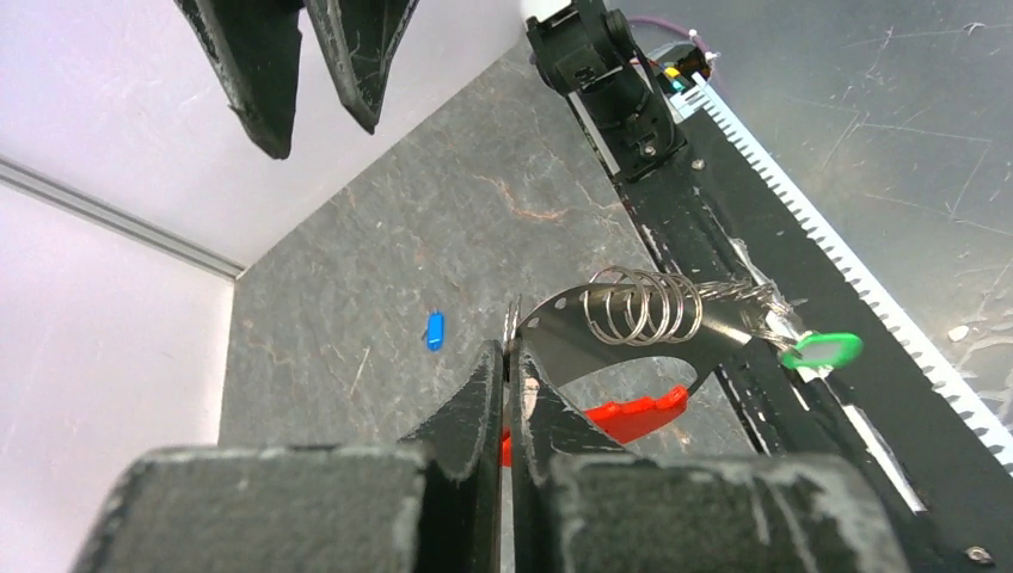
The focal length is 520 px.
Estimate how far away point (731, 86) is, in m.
0.512
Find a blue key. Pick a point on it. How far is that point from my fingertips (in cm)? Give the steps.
Where the fingertips would meet: at (507, 353), depth ~ 14.9 cm
Blue key: at (434, 328), depth ~ 60.9 cm
Forward = object depth - fingertip depth = 60.9 - 14.9 = 46.0 cm
Right of the fingertips ~ -9.3 cm
Down from the fingertips ~ 2.9 cm
Total distance = sqrt(forward**2 + right**2 + down**2) = sqrt(46.0**2 + (-9.3)**2 + 2.9**2) = 47.0 cm
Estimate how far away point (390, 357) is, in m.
0.638
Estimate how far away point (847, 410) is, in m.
0.349
